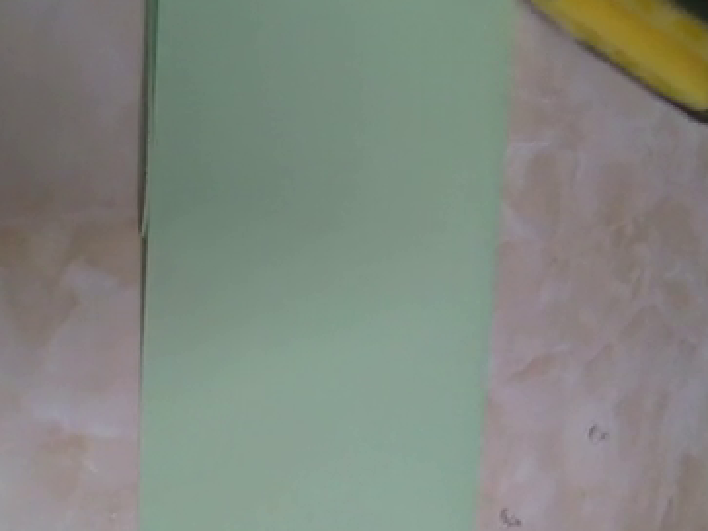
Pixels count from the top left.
1. At what distance from the camera does the surface at (303, 77) appear (inches)?
6.5 inches
2. For this image, determine the depth of the surface at (373, 446). Use inches.
7.4 inches
3. Which of these two is further from the camera: the surface at (424, 438), the surface at (621, 172)?
The surface at (621, 172)
4. Report the depth value at the surface at (650, 41). Use inches.
7.2 inches
5. the depth at the surface at (437, 315) (inches)?
8.0 inches
6. Say how far the surface at (650, 41) is from the surface at (303, 77). Use inches.
3.2 inches
7. What's the distance from my viewpoint to the surface at (316, 231) (inches)?
6.7 inches
